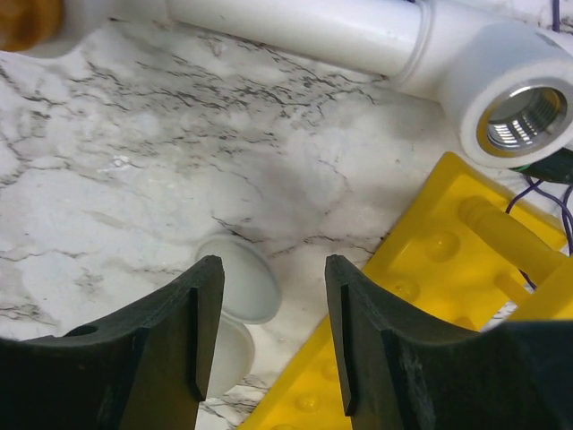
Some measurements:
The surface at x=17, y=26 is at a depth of 8cm.
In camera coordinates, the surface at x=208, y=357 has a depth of 12cm.
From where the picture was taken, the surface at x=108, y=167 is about 17cm away.
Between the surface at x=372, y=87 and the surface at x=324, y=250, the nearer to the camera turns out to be the surface at x=372, y=87.
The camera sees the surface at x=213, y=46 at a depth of 15cm.
